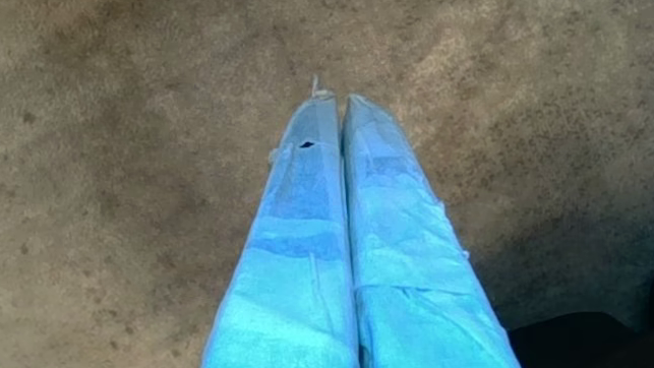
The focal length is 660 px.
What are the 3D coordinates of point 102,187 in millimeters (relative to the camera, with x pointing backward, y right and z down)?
(-495, -174, 3)

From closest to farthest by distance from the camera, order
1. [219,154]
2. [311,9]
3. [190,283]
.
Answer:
[311,9] → [219,154] → [190,283]

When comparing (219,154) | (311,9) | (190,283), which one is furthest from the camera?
(190,283)

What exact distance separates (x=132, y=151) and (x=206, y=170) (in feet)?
0.189

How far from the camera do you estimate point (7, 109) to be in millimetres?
469

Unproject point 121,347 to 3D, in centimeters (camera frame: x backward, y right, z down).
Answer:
(-54.5, -17.3, 13.6)

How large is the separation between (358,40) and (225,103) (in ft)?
0.350

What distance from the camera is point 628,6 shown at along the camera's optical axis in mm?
473

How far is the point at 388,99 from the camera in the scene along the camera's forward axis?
484 millimetres

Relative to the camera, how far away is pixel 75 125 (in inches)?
18.77

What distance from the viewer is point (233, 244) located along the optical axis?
1.710 ft

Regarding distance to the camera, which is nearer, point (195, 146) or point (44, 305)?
point (195, 146)

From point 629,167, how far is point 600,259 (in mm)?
78

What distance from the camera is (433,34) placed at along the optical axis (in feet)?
1.543

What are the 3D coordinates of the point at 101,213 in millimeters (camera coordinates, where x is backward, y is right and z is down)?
(-502, -177, 23)

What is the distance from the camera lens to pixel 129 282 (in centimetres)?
52.5

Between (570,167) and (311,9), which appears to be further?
(570,167)

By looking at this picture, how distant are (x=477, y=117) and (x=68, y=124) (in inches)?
11.96

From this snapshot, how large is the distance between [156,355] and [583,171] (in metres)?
0.372

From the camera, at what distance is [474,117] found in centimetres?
49.4

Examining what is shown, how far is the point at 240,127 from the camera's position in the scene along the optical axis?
0.485 metres

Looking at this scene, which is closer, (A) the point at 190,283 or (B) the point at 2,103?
(B) the point at 2,103

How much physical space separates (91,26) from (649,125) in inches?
16.38
